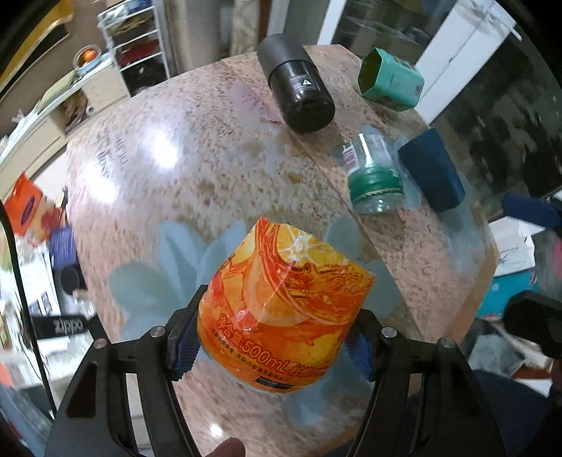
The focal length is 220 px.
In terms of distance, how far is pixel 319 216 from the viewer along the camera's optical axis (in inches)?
9.40

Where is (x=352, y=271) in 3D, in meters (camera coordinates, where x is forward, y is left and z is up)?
(0.065, -0.024, -0.012)

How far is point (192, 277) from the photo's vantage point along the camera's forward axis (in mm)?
203

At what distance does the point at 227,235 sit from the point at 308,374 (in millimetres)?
175

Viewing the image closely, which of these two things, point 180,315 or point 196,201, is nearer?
point 180,315

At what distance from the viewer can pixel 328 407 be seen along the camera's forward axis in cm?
18.3

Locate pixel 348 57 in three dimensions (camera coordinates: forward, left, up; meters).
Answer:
(0.360, -0.169, 0.411)

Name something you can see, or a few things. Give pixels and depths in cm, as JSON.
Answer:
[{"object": "black cylinder", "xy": [299, 88], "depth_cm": 20.8}, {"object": "dark blue cup", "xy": [430, 169], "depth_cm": 23.5}, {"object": "green label", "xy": [374, 179], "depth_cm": 19.6}, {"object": "orange cup", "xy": [285, 309], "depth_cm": 6.1}, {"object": "teal box-shaped cup", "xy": [392, 79], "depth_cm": 24.4}]

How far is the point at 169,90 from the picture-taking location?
0.27m

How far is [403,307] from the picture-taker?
224mm

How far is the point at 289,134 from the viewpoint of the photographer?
0.865 feet

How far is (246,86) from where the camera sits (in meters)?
0.28

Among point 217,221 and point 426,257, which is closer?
point 217,221

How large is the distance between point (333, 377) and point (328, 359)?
0.18 metres

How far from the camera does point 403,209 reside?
26.0 cm

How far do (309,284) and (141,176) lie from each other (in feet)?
0.83

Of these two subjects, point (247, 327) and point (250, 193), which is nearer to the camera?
point (247, 327)

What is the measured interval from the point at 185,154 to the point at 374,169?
0.715 ft
